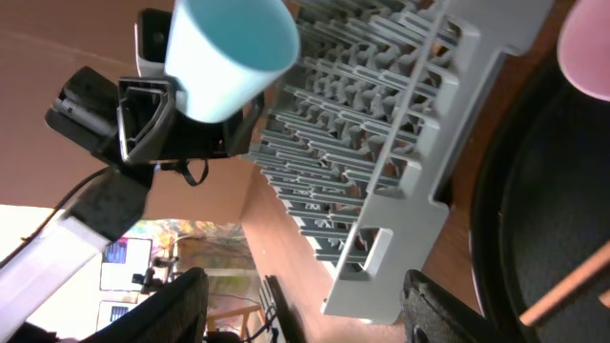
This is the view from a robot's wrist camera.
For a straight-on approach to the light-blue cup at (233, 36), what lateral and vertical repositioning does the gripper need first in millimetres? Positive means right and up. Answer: (-39, 68)
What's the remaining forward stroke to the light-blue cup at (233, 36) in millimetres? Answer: 116
